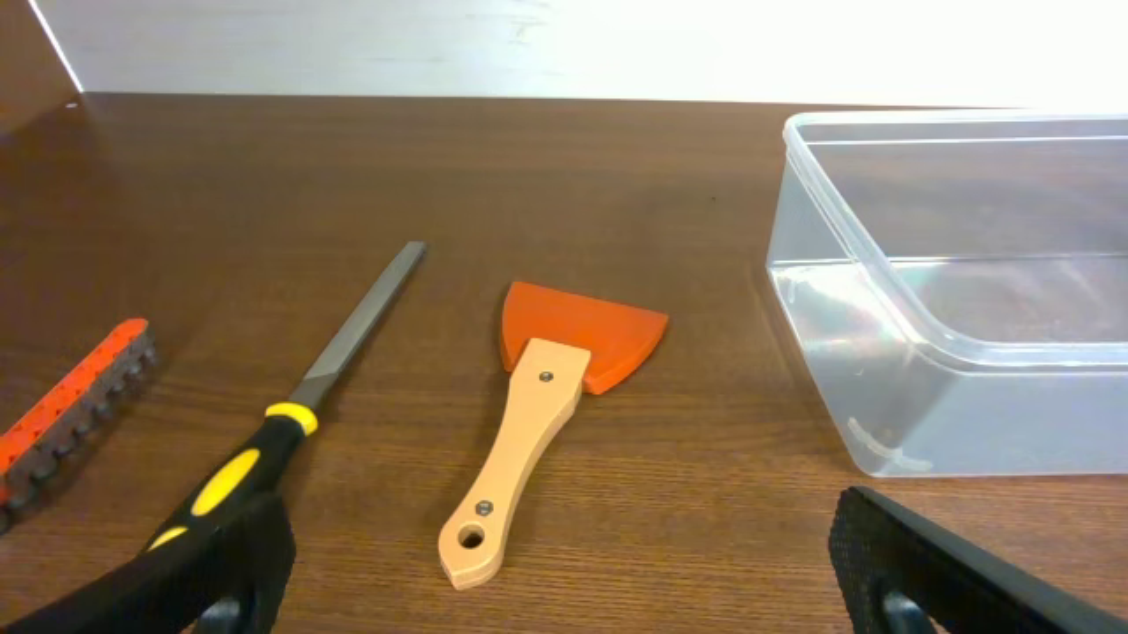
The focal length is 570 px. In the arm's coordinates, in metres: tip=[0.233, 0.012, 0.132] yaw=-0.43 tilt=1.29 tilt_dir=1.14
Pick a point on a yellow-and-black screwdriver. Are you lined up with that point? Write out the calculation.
Yellow-and-black screwdriver: at (244, 476)
Going straight down, the gripper lands: below the image
Error right in the image ≈ -0.136 m
Error up in the image ≈ 0.086 m
Image right, in the arm's axes = (cos(yaw), sin(yaw)) = (cos(-0.43), sin(-0.43)) = (0.909, -0.417)
Image up, in the arm's axes = (-sin(yaw), cos(yaw)) = (0.417, 0.909)
Move = error right × image right + error up × image up = -0.136 × (0.909, -0.417) + 0.086 × (0.417, 0.909) = (-0.088, 0.135) m
Target = tip + move = (0.233, 0.012) + (-0.088, 0.135) = (0.145, 0.147) m
Length of the move = √((-0.088)² + 0.135²) = 0.161 m
Lined up (within 0.02 m)? 0.161 ≥ 0.02, so no
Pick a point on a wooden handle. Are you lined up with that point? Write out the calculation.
Wooden handle: at (547, 381)
Going straight down, the gripper lands: below the image
Error right in the image ≈ -0.010 m
Error up in the image ≈ 0.143 m
Image right, in the arm's axes = (cos(yaw), sin(yaw)) = (cos(-0.43), sin(-0.43)) = (0.909, -0.417)
Image up, in the arm's axes = (-sin(yaw), cos(yaw)) = (0.417, 0.909)
Move = error right × image right + error up × image up = -0.010 × (0.909, -0.417) + 0.143 × (0.417, 0.909) = (0.051, 0.134) m
Target = tip + move = (0.233, 0.012) + (0.051, 0.134) = (0.284, 0.146) m
Length of the move = √(0.051² + 0.134²) = 0.143 m
Lined up (within 0.02 m)? 0.143 ≥ 0.02, so no
